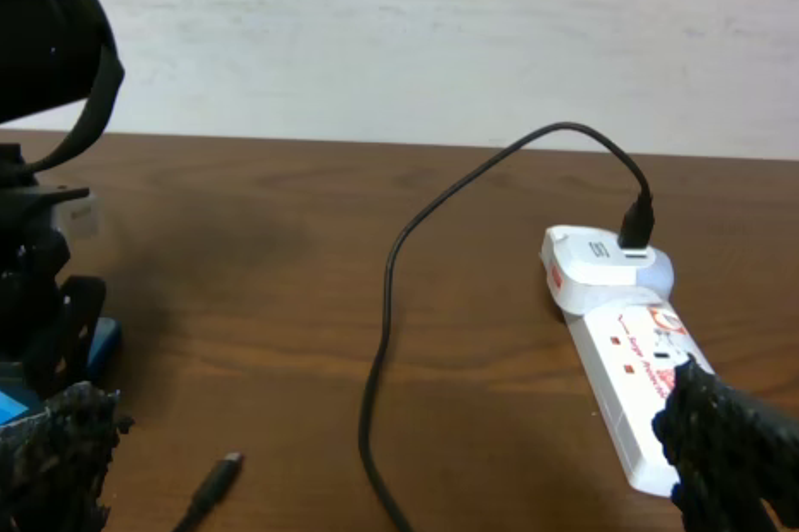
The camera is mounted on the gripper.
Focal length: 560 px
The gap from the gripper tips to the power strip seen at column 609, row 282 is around 270 mm.
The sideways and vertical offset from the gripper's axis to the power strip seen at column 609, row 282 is 137 mm right and 93 mm down.
